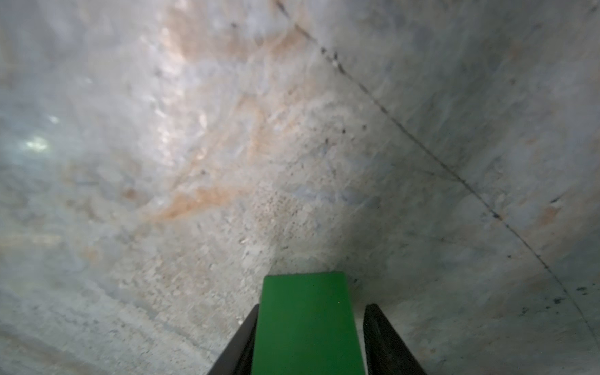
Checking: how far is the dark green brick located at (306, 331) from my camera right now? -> About 7.3 cm from the camera.
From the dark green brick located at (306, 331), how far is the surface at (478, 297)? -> About 8.8 cm, straight-line.
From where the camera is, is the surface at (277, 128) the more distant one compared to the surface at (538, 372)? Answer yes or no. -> no
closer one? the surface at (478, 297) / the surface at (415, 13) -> The surface at (415, 13) is in front.
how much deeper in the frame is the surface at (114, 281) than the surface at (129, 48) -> Approximately 3.8 cm.
